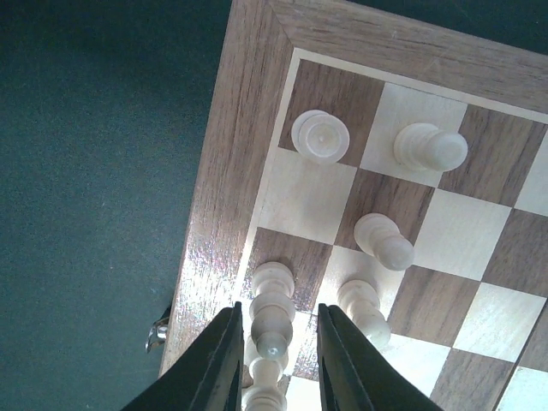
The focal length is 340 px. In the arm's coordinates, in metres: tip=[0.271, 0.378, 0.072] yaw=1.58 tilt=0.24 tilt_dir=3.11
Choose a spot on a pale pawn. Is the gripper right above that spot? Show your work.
Pale pawn: at (378, 235)
Where the gripper would land: (280, 315)
Error right in the picture ≈ 0.032 m
Error up in the picture ≈ 0.021 m
Picture right, in the arm's axes = (cos(yaw), sin(yaw)) = (cos(1.58), sin(1.58)) = (-0.009, 1.000)
Picture up, in the arm's axes = (-sin(yaw), cos(yaw)) = (-1.000, -0.009)
Move = error right × picture right + error up × picture up = 0.032 × (-0.009, 1.000) + 0.021 × (-1.000, -0.009) = (-0.021, 0.032) m
Target = tip + move = (0.271, 0.378) + (-0.021, 0.032) = (0.250, 0.410) m
Length of the move = √((-0.021)² + 0.032²) = 0.038 m
Lined up (within 0.02 m)? 0.038 ≥ 0.02, so no
